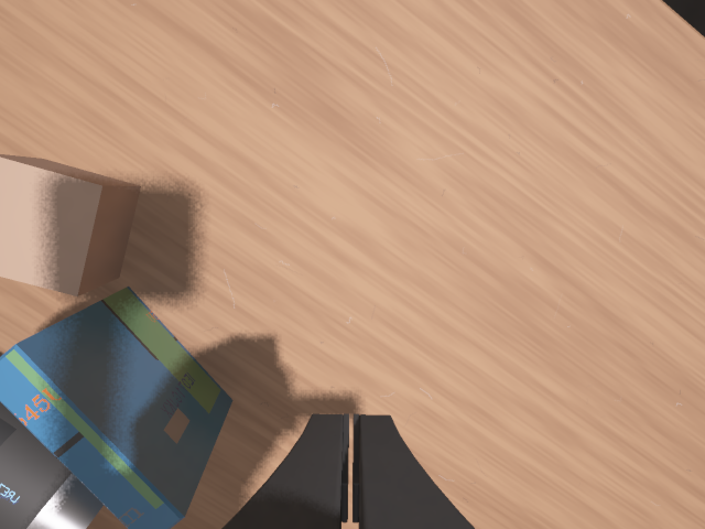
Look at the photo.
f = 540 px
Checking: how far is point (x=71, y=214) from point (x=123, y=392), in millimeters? 59
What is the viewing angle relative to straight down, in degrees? 9
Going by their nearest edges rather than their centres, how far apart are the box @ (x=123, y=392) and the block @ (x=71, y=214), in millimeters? 5
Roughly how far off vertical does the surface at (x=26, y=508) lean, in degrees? 72
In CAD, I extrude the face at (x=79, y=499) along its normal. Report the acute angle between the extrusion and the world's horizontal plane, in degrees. 47
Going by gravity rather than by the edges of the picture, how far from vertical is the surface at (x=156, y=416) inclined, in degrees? 0
